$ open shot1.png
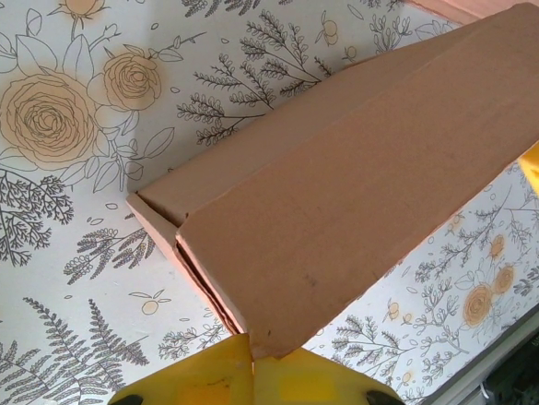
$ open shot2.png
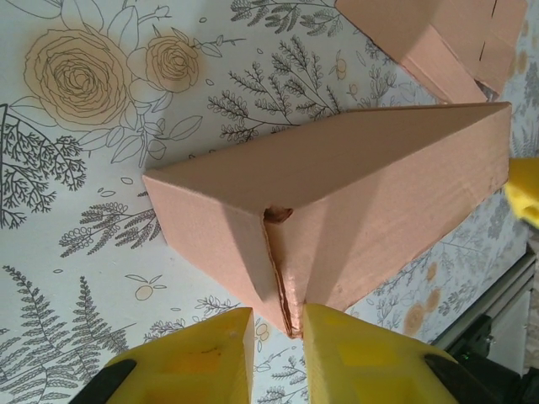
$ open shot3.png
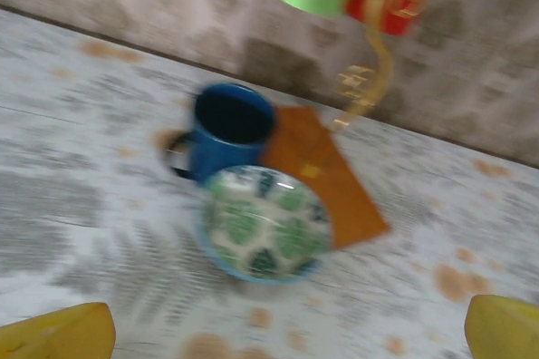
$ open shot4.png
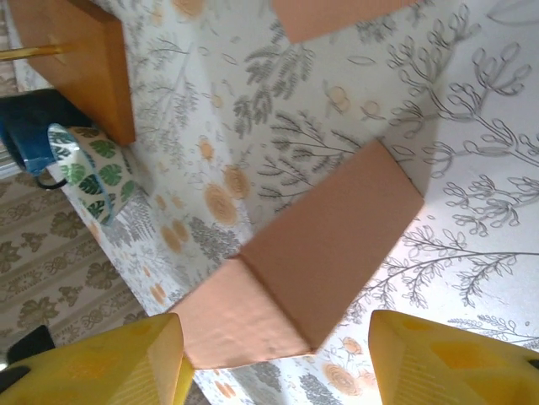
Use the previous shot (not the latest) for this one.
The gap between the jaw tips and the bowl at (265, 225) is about 0.268 m.
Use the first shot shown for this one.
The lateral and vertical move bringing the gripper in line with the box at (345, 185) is 0.025 m right and 0.037 m up.
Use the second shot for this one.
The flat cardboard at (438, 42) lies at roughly 0.273 m from the camera.
